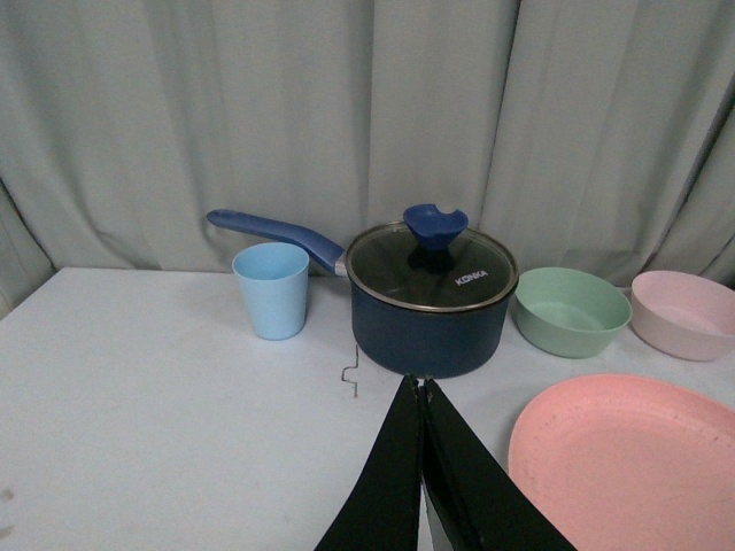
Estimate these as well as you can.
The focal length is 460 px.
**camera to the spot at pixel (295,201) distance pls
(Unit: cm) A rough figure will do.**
52 centimetres

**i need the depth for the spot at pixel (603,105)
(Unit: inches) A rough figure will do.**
17 inches

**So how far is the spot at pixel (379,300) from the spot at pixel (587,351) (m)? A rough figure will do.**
0.23 metres

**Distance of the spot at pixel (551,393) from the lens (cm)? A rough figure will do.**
39 centimetres

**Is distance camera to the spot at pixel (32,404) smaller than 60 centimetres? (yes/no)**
yes

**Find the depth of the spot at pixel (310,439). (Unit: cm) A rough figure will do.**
39 centimetres

